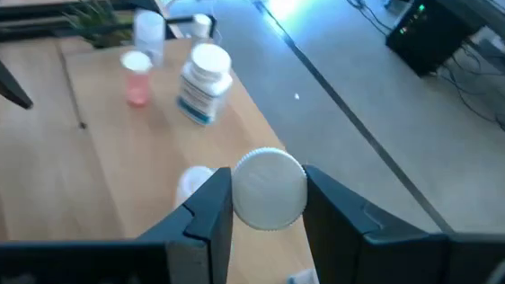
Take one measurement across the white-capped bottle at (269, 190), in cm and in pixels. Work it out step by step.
Real span ~ 2.7 cm
Endpoints: (269, 147), (269, 230)
Span in pixels = 230 - 147 = 83 px
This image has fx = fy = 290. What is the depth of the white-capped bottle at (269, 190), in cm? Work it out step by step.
Depth = focal length * real span / span in pixels = 290 * 2.7 / 83 = 9.4 cm
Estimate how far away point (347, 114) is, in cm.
189.4
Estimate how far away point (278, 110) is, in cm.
175.4
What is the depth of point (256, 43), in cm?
205.9
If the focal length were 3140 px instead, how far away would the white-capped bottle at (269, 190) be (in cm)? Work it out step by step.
Depth = focal length * real span / span in pixels = 3140 * 2.7 / 83 = 102.1 cm
